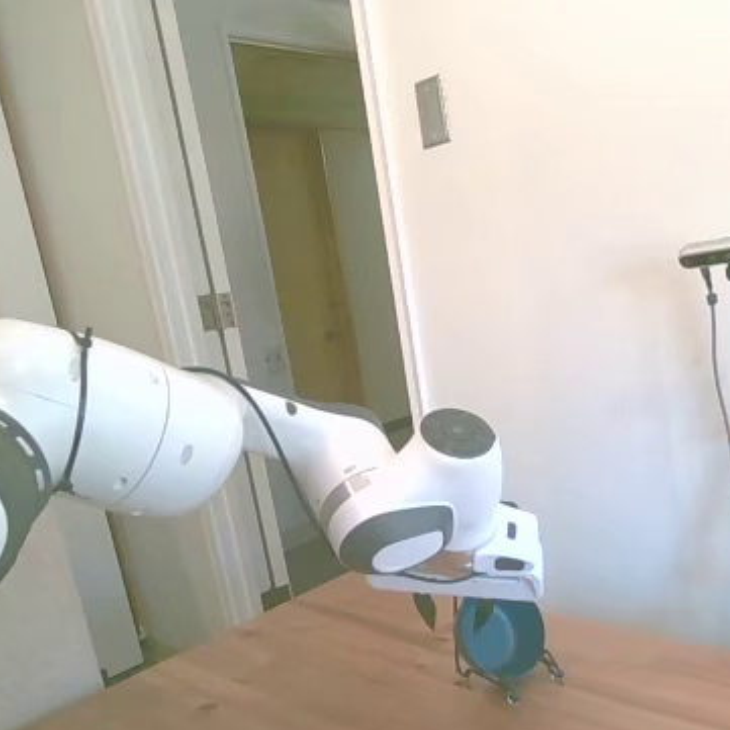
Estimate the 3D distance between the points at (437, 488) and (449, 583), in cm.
19.8
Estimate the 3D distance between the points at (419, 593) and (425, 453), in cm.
25.9
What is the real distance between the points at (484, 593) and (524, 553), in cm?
9.5
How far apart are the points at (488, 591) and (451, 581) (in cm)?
4.3
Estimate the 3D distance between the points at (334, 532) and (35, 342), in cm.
30.5
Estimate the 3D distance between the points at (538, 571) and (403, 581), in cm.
15.3
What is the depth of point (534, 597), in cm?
88.1
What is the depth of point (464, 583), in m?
0.874
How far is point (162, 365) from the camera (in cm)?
54.3
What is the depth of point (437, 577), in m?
0.870
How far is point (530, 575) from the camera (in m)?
0.838
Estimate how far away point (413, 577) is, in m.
0.874
